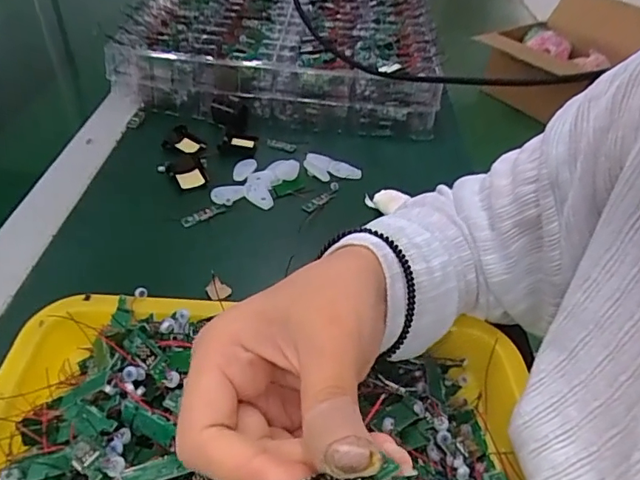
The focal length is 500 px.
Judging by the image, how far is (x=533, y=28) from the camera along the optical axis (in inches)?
91.96

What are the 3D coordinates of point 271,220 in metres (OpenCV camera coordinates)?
(-0.047, -0.019, 0.486)

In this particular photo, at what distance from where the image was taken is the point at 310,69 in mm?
593

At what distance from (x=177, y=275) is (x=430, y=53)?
412 mm

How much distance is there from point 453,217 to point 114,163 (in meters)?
0.355

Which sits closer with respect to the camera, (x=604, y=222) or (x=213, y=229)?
(x=604, y=222)

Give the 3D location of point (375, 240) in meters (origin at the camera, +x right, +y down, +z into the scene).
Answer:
(0.026, 0.000, 0.243)

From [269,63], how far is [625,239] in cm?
45.6

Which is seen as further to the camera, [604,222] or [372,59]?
[372,59]

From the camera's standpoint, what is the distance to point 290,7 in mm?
752

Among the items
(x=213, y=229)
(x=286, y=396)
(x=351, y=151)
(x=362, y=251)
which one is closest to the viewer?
(x=286, y=396)

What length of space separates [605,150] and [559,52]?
7.229 ft

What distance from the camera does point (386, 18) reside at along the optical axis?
75.5cm

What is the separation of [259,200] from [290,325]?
1.077ft

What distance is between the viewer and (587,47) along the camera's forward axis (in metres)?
2.128

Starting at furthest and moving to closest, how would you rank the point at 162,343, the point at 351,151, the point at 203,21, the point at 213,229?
the point at 203,21 > the point at 351,151 > the point at 213,229 > the point at 162,343

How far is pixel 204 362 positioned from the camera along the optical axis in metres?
0.172

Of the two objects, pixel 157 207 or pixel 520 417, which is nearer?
pixel 520 417

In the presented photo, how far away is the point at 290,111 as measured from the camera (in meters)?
0.619

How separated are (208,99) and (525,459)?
0.493 metres

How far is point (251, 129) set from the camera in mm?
592

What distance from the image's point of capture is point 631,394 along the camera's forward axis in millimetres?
241

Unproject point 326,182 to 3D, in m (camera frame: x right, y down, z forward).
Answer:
(0.006, -0.061, 0.533)
